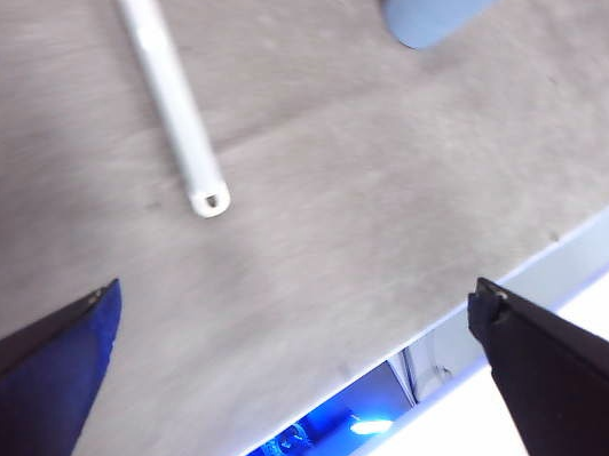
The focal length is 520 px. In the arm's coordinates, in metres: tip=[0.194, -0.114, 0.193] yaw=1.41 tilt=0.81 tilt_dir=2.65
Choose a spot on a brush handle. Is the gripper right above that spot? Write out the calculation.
Brush handle: pixel (210, 197)
Spot straight below the gripper: (193, 363)
Error right in the picture ≈ 0.001 m
Error up in the picture ≈ 0.100 m
Picture right, in the arm's axes = (cos(yaw), sin(yaw)) = (cos(1.41), sin(1.41)) = (0.160, 0.987)
Picture up, in the arm's axes = (-sin(yaw), cos(yaw)) = (-0.987, 0.160)
Move = error right · picture right + error up · picture up = 0.001 · (0.160, 0.987) + 0.100 · (-0.987, 0.160) = (-0.099, 0.017) m
Target = tip + move = (0.194, -0.114) + (-0.099, 0.017) = (0.095, -0.097) m
Length of the move = √((-0.099)² + 0.017²) = 0.100 m
Lined up (within 0.02 m)? 0.100 ≥ 0.02, so no
